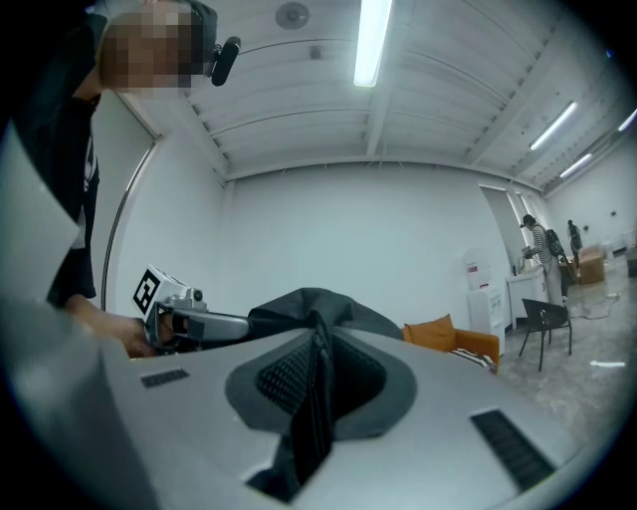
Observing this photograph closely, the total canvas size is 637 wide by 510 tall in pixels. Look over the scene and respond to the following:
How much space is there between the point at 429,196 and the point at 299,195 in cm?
174.8

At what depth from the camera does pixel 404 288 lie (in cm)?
143.1

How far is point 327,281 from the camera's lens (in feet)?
4.846

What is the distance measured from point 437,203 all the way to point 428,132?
988 mm

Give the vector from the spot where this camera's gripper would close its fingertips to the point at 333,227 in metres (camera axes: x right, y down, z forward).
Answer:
(0.127, -0.330, 1.524)

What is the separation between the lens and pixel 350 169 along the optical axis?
185.2 centimetres

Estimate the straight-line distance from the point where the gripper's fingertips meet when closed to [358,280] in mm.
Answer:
1430

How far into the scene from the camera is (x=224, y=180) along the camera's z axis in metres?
1.694

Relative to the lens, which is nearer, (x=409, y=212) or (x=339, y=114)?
(x=339, y=114)

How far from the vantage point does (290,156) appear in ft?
5.503

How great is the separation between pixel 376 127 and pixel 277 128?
1.096m

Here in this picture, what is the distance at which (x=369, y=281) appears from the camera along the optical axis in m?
1.464

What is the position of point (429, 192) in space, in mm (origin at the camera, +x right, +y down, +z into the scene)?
(1480, -835, 1750)

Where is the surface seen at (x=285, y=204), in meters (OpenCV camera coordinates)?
(-0.455, -0.577, 1.726)

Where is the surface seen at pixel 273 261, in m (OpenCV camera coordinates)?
(-0.529, 0.093, 1.545)

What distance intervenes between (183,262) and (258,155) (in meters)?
1.533

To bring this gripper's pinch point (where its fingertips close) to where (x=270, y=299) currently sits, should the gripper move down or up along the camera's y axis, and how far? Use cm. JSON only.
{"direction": "down", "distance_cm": 42.1}

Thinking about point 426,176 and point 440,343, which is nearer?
point 440,343

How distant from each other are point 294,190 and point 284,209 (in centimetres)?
29.1

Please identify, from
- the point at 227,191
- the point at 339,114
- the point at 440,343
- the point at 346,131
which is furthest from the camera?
the point at 227,191

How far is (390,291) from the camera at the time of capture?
1430 mm

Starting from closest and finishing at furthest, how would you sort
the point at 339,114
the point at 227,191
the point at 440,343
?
the point at 440,343, the point at 339,114, the point at 227,191

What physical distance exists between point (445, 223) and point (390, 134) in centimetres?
134.7

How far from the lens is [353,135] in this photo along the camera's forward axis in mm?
1556

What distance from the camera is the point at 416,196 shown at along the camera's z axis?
1729mm

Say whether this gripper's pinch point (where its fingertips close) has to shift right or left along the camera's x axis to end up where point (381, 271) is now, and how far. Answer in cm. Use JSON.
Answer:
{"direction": "right", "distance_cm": 61.5}

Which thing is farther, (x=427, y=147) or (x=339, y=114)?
(x=427, y=147)
